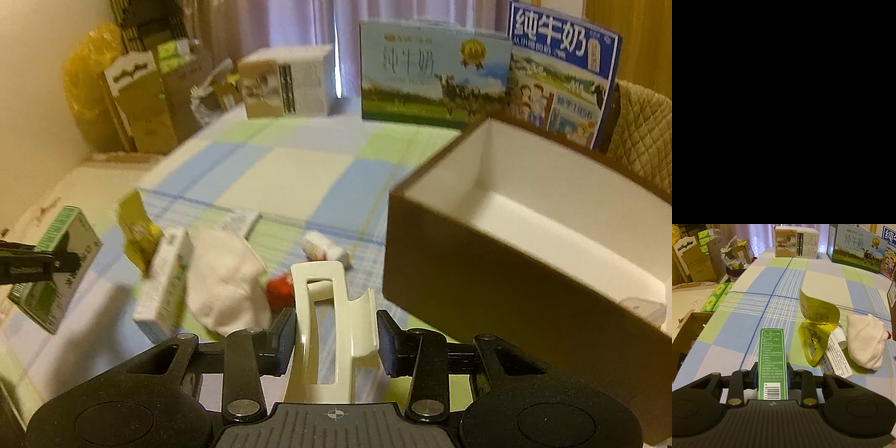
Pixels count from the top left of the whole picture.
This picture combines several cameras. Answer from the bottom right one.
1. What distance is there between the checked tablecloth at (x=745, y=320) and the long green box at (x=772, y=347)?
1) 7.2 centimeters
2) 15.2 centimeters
2) 15.2 centimeters
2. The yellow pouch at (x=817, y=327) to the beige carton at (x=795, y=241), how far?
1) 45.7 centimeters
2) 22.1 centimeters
1) 45.7 centimeters
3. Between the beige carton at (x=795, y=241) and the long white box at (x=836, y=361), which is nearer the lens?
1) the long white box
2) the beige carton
1) the long white box
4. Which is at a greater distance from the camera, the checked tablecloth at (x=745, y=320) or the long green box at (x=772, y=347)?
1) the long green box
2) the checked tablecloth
2) the checked tablecloth
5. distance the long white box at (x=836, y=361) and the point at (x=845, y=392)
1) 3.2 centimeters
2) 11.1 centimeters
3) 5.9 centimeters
2) 11.1 centimeters
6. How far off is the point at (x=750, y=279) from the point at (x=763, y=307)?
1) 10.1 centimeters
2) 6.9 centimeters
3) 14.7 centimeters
3) 14.7 centimeters
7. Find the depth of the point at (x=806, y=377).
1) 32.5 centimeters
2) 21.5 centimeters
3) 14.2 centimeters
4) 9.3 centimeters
4) 9.3 centimeters
